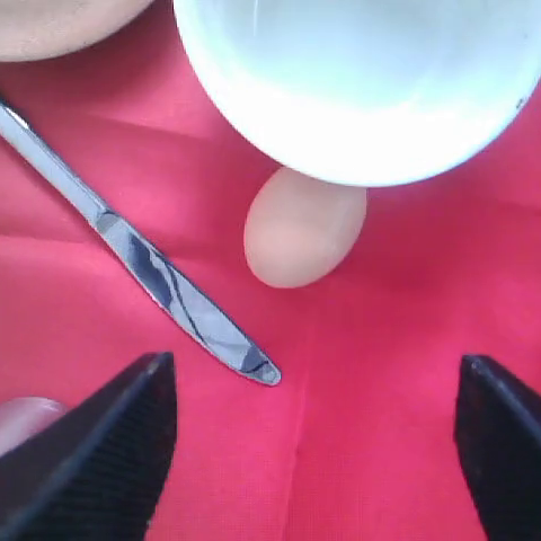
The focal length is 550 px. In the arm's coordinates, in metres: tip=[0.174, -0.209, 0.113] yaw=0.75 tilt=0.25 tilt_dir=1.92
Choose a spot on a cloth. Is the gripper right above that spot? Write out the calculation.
Cloth: pixel (473, 259)
Where the gripper would land: (295, 294)
Offset right in the picture ≈ 0.080 m
Offset up in the picture ≈ 0.010 m
Picture right, in the arm's axes = (cos(yaw), sin(yaw)) = (cos(0.75), sin(0.75)) = (0.732, 0.682)
Picture up, in the arm's axes = (-sin(yaw), cos(yaw)) = (-0.682, 0.732)
Move = offset right × picture right + offset up × picture up = 0.080 × (0.732, 0.682) + 0.010 × (-0.682, 0.732) = (0.052, 0.062) m
New position = tip + move = (0.174, -0.209) + (0.052, 0.062) = (0.226, -0.147) m
Length of the move = √(0.052² + 0.062²) = 0.081 m
Lined up (within 0.02 m)? 0.081 ≥ 0.02, so no
